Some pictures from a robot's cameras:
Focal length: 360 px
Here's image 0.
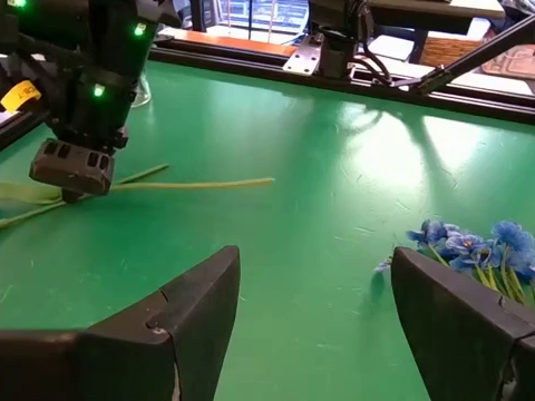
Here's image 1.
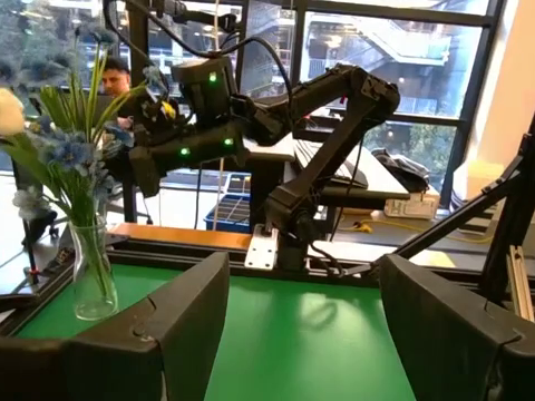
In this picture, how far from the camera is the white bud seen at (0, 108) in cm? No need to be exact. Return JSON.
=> {"answer_cm": 35}
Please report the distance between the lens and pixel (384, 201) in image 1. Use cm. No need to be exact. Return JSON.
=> {"answer_cm": 97}
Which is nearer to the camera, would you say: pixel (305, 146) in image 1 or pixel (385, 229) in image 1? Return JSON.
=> {"answer": "pixel (305, 146) in image 1"}
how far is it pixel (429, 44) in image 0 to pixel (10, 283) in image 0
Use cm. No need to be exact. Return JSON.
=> {"answer_cm": 259}
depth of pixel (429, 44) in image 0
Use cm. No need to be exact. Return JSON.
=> {"answer_cm": 229}
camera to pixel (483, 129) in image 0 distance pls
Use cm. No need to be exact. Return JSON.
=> {"answer_cm": 53}
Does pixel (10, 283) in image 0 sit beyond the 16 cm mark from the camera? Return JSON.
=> {"answer": true}
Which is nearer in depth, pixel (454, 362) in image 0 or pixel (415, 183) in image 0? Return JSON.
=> {"answer": "pixel (454, 362) in image 0"}
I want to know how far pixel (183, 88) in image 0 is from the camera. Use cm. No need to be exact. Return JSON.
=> {"answer_cm": 58}
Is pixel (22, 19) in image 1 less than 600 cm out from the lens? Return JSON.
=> {"answer": true}
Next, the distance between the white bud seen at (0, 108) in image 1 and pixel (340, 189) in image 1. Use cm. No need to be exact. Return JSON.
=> {"answer_cm": 76}
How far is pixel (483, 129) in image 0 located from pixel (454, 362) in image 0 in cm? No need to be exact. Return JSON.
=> {"answer_cm": 56}
